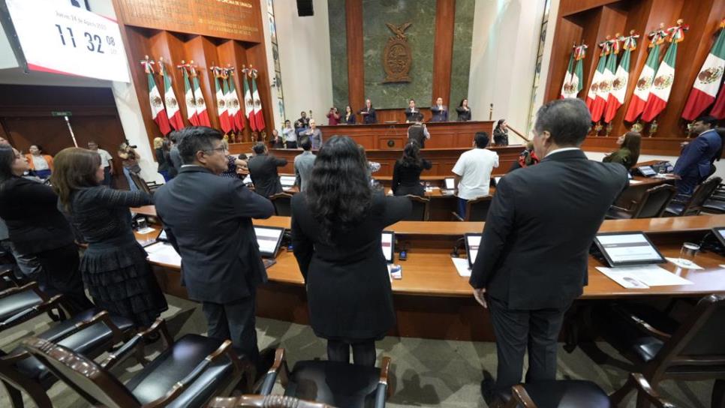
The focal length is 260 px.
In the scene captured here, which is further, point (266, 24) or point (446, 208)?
point (266, 24)

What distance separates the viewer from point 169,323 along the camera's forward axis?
8.07 feet

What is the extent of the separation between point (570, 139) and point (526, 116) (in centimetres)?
802

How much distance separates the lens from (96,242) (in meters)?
1.74

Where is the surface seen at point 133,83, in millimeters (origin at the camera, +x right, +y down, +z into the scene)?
(-5426, -2860, 6246)

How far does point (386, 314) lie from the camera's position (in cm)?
122

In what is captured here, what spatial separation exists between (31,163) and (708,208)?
11571 mm

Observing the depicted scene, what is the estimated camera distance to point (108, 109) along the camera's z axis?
664 centimetres

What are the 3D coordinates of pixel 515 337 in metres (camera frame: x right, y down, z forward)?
(0.74, 0.65, 1.28)

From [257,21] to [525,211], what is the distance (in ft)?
31.2

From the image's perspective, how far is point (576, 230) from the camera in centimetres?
107

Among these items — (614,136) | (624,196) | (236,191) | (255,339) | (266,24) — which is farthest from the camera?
(266,24)

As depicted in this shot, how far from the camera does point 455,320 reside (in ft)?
6.81

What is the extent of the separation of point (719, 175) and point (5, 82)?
45.0 feet

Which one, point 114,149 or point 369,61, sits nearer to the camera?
point 114,149

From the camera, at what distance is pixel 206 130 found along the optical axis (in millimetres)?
1334

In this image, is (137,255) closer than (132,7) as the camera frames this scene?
Yes

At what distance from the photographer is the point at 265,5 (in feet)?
25.8

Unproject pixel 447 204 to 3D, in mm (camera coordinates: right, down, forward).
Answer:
(1445, 6, 4461)

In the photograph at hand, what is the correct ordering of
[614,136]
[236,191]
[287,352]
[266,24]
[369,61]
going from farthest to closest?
[369,61] > [266,24] > [614,136] > [287,352] > [236,191]

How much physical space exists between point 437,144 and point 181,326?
6254 millimetres

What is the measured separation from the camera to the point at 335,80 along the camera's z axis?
1050 centimetres

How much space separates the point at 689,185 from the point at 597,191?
16.5ft
